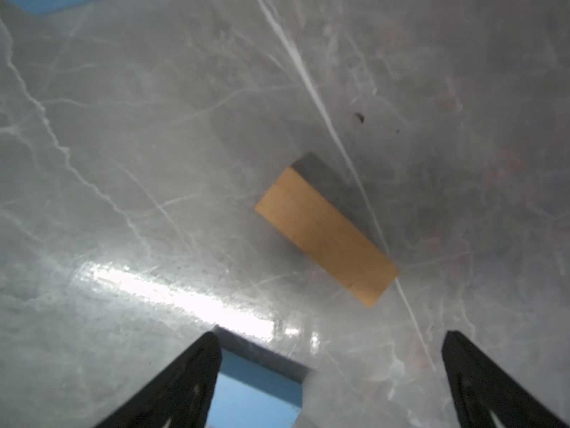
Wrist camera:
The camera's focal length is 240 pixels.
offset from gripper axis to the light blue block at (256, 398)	3.7 cm to the left, 4.9 cm down.
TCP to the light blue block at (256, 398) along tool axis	0.9 cm.
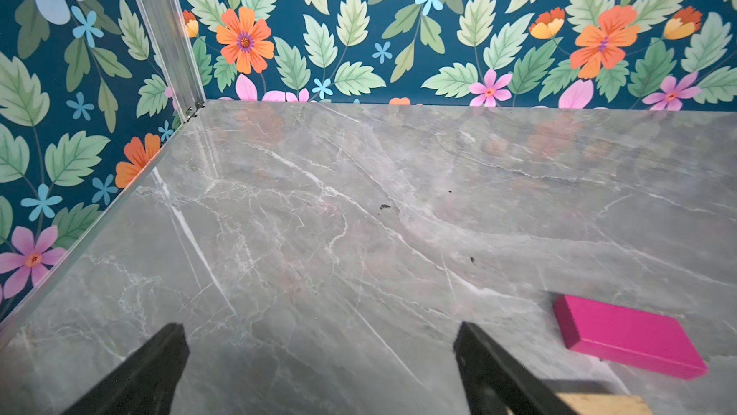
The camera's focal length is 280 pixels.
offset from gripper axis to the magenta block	18.0 cm to the right, 6.5 cm down.
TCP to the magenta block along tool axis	4.6 cm.
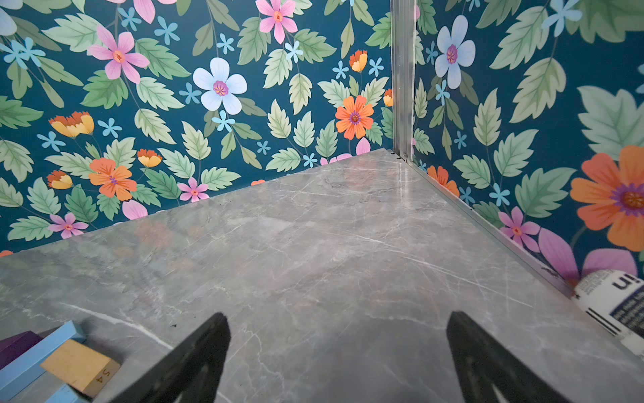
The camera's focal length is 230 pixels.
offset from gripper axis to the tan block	23.5 cm to the left, 14.2 cm down.
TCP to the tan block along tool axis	6.0 cm.
